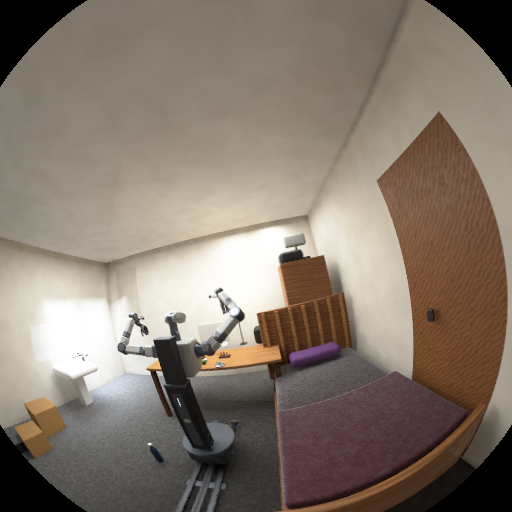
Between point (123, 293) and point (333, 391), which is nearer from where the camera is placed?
point (333, 391)

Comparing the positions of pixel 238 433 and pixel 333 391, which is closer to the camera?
pixel 333 391

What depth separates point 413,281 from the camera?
0.94 meters

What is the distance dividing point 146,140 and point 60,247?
8.829 ft

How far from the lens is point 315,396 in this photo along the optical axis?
42.79 inches

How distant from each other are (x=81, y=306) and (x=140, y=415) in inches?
89.18

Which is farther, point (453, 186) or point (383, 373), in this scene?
point (383, 373)

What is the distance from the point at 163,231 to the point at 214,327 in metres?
1.64

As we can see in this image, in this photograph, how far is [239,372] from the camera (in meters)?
2.80

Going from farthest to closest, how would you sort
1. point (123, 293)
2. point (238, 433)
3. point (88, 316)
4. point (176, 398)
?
point (123, 293) → point (88, 316) → point (238, 433) → point (176, 398)

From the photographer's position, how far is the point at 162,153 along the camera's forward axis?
1.12 metres

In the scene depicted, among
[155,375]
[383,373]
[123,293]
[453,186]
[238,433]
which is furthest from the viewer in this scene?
[123,293]

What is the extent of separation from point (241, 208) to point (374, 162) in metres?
1.76

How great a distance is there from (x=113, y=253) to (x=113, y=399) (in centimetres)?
266.8

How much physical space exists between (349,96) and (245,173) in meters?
1.17

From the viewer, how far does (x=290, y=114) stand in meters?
1.01

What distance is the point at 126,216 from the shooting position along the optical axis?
5.965 ft

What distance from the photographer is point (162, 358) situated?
961mm

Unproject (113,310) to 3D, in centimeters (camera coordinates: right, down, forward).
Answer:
(-311.6, 119.2, 308.1)

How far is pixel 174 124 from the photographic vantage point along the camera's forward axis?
900 millimetres

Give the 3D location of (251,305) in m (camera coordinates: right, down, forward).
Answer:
(-0.075, 0.821, 2.991)

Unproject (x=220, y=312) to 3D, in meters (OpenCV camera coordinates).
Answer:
(-0.601, 0.957, 2.995)

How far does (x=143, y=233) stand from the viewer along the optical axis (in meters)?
2.43
